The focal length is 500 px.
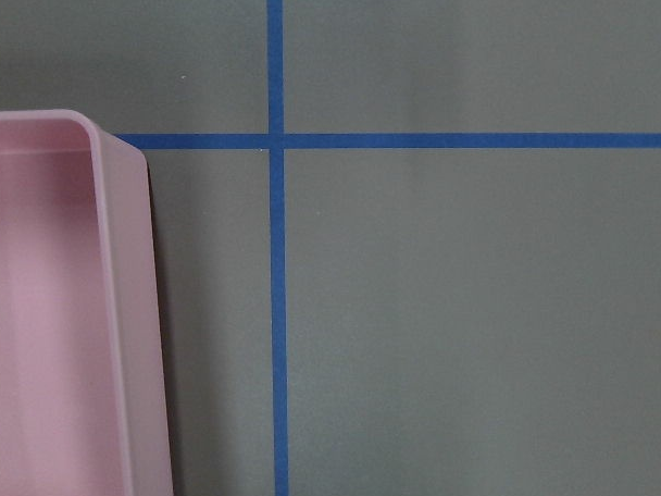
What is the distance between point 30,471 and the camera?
35.2 cm

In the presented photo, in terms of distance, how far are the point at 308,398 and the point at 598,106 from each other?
289 millimetres

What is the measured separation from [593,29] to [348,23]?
0.167 m

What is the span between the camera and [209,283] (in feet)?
1.138

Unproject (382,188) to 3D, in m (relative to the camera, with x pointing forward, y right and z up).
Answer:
(0.345, 0.036, 0.041)

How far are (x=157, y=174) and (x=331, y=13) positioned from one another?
15.7 centimetres

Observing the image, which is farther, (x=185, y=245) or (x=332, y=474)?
(x=332, y=474)

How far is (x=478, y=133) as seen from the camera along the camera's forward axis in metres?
0.344

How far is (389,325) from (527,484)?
16.3 cm

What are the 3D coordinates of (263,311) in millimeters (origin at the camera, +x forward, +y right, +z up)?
(352, -47, -44)

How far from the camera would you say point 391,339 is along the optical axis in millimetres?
360

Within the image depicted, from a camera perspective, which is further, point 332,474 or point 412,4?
point 332,474

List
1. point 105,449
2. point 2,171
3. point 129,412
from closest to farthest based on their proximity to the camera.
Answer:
point 129,412 → point 2,171 → point 105,449

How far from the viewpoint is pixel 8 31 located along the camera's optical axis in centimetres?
31.9

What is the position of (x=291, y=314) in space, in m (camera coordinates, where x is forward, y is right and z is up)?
(0.353, -0.027, -0.047)

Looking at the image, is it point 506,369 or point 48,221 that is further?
point 506,369

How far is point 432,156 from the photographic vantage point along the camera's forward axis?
1.130ft

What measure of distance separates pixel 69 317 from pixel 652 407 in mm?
426

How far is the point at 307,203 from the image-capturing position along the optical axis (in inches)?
13.54

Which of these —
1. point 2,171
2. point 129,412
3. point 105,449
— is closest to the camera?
point 129,412

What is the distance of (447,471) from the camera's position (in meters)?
0.374

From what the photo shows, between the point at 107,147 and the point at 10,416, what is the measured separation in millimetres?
223

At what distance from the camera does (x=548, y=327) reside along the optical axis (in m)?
0.364
